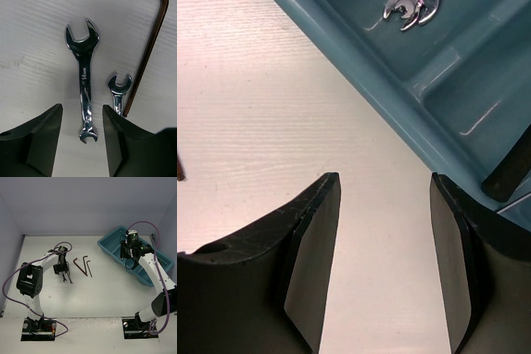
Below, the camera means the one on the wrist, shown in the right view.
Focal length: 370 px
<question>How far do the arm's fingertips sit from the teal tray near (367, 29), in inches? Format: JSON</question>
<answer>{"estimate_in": 8.5}</answer>
